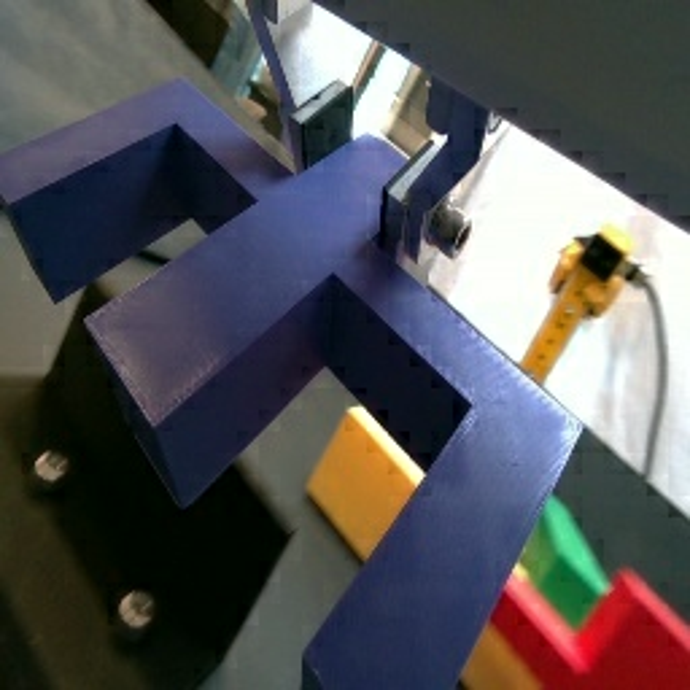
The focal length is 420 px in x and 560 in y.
Euclidean the surface at [268, 335]–the surface at [443, 605]	2.2 in
which nearer the surface at [79, 130] or the surface at [268, 335]	the surface at [268, 335]
camera depth of the surface at [152, 101]	5.7 in
